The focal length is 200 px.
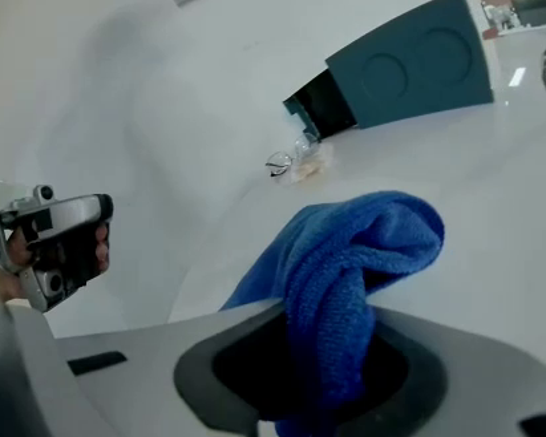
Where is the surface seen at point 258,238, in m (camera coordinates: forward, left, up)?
(0.286, 0.021, -0.028)

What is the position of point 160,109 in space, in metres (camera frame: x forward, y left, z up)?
(0.462, 0.303, 0.273)

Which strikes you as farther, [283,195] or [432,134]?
[283,195]

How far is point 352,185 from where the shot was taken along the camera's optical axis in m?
0.22

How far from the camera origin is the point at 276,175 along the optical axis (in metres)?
0.45

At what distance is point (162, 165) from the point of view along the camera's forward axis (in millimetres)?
509

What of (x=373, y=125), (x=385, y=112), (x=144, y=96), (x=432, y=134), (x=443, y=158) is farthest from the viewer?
(x=144, y=96)

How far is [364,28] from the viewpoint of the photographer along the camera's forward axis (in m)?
0.48

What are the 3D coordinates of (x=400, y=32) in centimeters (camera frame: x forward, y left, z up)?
(16.5, -15.5, 24.6)

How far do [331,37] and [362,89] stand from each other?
0.41 meters

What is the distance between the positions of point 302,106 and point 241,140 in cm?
18.9

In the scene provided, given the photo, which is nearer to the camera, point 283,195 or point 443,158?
point 443,158

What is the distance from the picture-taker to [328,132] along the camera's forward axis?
45.3 cm

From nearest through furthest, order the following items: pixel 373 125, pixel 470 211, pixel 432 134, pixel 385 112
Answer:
pixel 470 211 → pixel 432 134 → pixel 385 112 → pixel 373 125

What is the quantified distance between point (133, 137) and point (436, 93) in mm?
656

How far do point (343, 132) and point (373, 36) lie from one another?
0.21 m

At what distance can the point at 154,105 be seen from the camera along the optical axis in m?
0.46

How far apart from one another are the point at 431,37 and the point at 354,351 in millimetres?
331

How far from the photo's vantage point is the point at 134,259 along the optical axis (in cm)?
55.7

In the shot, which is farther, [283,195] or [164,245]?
[164,245]

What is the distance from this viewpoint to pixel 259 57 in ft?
1.53

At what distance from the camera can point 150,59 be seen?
1.348 feet

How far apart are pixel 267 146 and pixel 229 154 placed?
0.360ft
